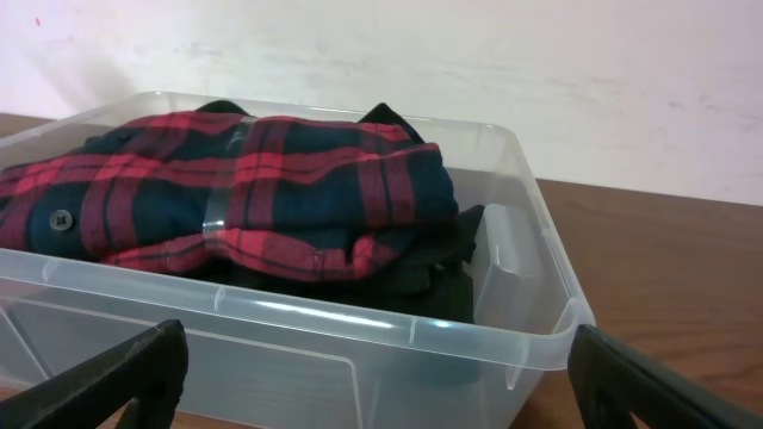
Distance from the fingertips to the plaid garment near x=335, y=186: 138 millimeters.
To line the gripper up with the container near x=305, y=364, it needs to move 35 millimeters left.
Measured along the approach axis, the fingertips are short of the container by 66 millimeters.
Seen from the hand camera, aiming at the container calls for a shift down.
